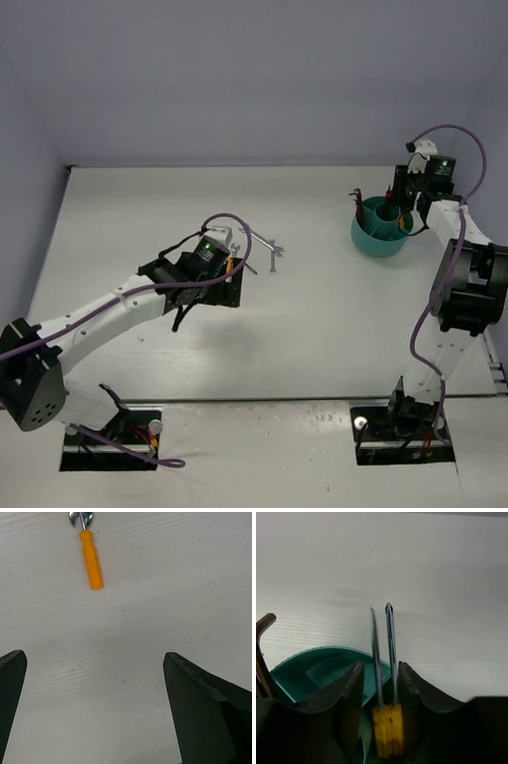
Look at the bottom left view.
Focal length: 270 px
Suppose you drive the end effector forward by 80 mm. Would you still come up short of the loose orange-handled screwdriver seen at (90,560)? Yes.
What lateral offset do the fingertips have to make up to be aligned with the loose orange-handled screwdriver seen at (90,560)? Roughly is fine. 7 mm to the left.
